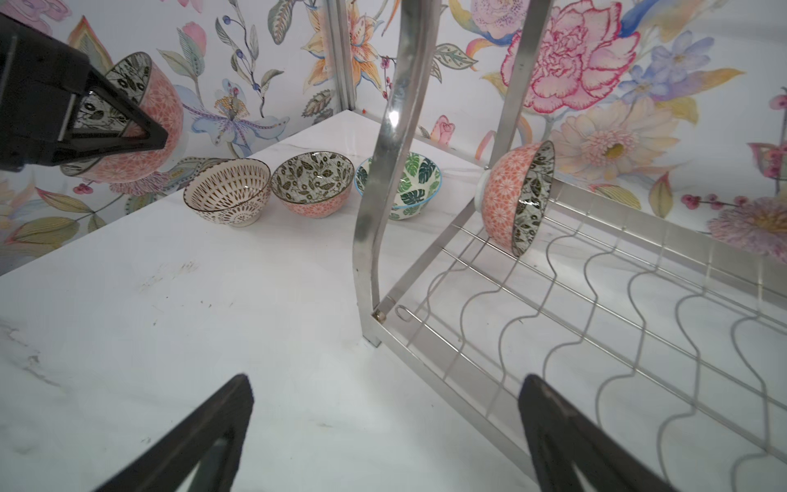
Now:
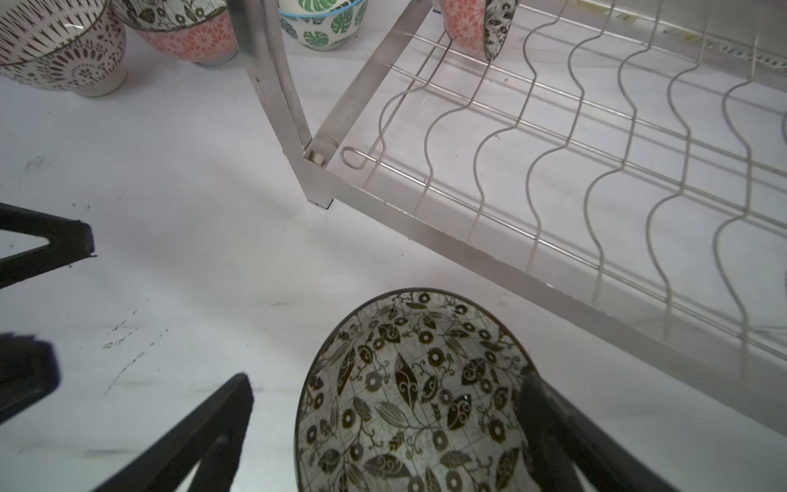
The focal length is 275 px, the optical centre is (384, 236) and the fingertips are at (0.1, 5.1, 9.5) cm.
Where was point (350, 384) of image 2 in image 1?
out of view
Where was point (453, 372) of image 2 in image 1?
out of view
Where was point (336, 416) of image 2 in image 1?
out of view
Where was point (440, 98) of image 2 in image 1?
[477, 278]
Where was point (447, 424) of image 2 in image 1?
out of view
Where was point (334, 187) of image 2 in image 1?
[385, 336]
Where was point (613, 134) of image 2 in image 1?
[623, 335]
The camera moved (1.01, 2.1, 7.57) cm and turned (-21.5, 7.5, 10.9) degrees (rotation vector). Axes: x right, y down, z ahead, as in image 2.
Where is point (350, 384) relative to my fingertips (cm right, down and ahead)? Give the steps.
Same point in image 1: out of view, so can't triangulate
Depth ≈ 15.4 cm
Right of the camera ≈ -1.9 cm
Down from the camera ≈ 7.8 cm
From the fingertips = (right, down, depth) - fingertips = (-1.9, 7.8, 15.4) - (0.1, 5.1, 9.5) = (-2.0, 2.7, 5.9) cm
If I closed now, would that point be between the fingertips? no
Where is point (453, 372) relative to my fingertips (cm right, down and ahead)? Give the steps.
Same point in image 1: out of view, so can't triangulate
Depth ≈ 15.6 cm
Right of the camera ≈ 4.0 cm
Down from the camera ≈ 7.2 cm
From the fingertips = (right, down, depth) - fingertips = (4.0, 7.2, 15.6) - (0.1, 5.1, 9.5) = (3.9, 2.1, 6.1) cm
If I closed now, would that point be between the fingertips? no
